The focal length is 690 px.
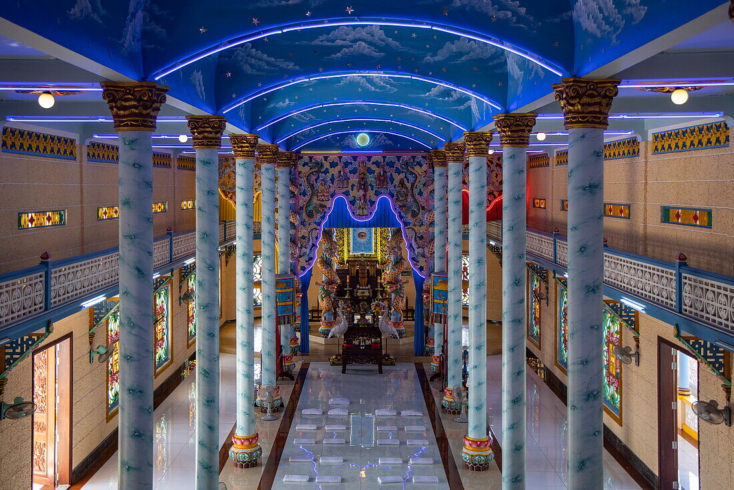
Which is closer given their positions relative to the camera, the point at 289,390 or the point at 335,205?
the point at 289,390

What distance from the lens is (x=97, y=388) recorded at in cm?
1477

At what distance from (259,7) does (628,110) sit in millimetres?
6600

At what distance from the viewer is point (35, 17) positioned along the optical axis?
5617 millimetres

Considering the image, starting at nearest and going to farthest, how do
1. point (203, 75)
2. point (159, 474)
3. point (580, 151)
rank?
point (580, 151), point (203, 75), point (159, 474)

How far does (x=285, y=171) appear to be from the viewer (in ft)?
67.7

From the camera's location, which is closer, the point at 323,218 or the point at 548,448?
the point at 548,448

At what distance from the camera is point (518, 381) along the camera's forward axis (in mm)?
10750

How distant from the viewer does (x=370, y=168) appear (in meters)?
22.9

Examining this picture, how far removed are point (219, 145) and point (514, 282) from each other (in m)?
5.12

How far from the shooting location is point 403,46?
1059cm

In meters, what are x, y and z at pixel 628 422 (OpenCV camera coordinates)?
(5.46, 3.71, 14.44)

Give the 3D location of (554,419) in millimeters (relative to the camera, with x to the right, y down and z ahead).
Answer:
(4475, 4157, 16484)

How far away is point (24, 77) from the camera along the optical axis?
8594mm

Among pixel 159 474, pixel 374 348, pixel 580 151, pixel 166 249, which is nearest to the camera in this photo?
pixel 580 151

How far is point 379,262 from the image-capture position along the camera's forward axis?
28.9 m

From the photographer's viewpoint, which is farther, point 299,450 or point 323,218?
point 323,218

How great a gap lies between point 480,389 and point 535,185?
40.8ft

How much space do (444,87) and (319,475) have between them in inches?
309

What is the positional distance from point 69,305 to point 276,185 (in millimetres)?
13135

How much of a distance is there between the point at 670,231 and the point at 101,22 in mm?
10238

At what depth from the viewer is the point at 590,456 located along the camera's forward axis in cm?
756

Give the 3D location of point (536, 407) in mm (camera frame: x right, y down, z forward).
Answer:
(4303, 4117, 17531)
